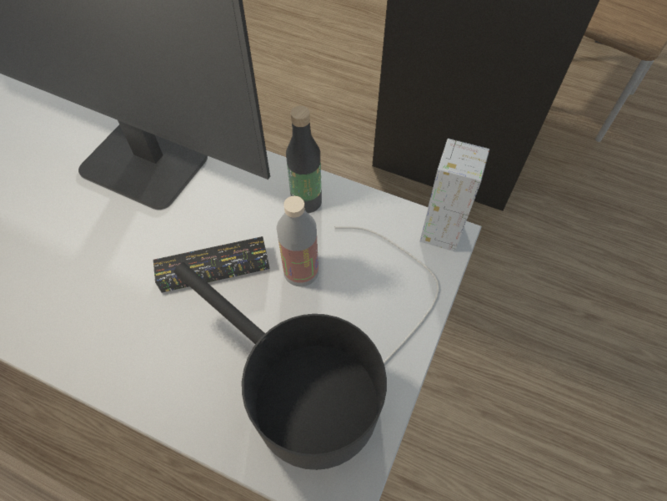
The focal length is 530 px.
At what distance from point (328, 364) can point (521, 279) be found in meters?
1.349

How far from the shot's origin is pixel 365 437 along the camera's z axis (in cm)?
71.4

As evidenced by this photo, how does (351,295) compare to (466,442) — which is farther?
(466,442)

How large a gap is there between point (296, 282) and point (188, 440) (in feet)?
0.995

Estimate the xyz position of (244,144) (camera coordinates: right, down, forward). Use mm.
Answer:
(-143, -170, 856)

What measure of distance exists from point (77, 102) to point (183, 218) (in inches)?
11.56

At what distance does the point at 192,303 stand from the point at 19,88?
0.714m

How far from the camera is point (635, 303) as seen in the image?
6.380 feet

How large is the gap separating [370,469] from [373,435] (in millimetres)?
49

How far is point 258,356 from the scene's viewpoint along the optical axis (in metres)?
0.785

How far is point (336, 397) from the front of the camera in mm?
829

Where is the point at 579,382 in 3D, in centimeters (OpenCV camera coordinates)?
(82.8, 44.5, 179.0)

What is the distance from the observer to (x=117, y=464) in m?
1.655

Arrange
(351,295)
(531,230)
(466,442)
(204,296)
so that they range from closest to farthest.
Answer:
(204,296) < (351,295) < (466,442) < (531,230)

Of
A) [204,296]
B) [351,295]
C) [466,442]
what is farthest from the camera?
[466,442]

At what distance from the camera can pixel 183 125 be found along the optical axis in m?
0.895

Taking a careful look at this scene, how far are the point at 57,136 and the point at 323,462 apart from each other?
0.877 m

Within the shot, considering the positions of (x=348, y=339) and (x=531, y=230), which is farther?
(x=531, y=230)

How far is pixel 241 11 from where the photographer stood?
641mm

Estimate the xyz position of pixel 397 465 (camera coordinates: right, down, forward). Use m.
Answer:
(0.199, 0.668, 1.653)

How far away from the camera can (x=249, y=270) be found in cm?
94.0

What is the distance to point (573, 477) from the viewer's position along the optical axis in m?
1.634

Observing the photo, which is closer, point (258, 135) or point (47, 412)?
point (258, 135)
